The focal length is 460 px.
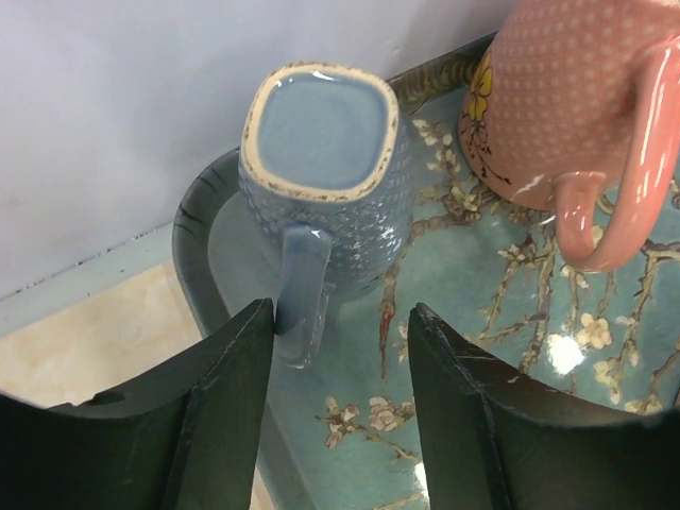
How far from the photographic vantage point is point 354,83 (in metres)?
0.117

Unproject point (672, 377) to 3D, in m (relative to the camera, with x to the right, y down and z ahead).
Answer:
(0.142, 0.053, 0.195)

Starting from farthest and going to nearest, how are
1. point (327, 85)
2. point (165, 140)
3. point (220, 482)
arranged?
1. point (165, 140)
2. point (327, 85)
3. point (220, 482)

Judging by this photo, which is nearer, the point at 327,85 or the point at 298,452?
the point at 327,85

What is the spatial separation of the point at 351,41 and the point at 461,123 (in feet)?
0.222

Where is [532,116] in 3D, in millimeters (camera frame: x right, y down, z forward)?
(70, -50, 166)

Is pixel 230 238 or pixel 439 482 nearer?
pixel 439 482

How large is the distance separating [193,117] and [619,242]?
160mm

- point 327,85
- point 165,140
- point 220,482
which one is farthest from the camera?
point 165,140

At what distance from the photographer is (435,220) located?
0.212 m

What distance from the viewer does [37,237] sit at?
19.6cm

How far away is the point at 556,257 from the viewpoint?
0.680 feet

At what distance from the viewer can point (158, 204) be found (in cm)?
21.7

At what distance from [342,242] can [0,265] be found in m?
0.166

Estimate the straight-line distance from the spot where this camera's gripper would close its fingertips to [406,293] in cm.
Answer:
6.3

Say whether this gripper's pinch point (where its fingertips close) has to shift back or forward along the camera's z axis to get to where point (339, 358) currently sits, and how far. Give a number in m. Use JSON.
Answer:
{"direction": "forward", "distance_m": 0.050}

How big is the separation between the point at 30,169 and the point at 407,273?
15.2cm

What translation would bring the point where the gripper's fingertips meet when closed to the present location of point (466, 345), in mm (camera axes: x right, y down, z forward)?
(31, 2, -42)

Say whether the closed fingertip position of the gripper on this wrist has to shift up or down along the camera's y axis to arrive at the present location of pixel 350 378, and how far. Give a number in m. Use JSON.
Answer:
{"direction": "down", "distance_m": 0.034}

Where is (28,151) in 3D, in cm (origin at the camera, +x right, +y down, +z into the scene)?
(-10.5, -3.5, 15.3)

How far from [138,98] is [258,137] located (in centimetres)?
6.7

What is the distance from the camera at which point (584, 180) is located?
0.176 meters

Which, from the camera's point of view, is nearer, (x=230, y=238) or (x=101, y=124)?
(x=101, y=124)

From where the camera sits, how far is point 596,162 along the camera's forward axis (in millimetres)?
169

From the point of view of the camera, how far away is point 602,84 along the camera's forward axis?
14.1 centimetres

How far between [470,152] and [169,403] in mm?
183

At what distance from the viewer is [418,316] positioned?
0.131m
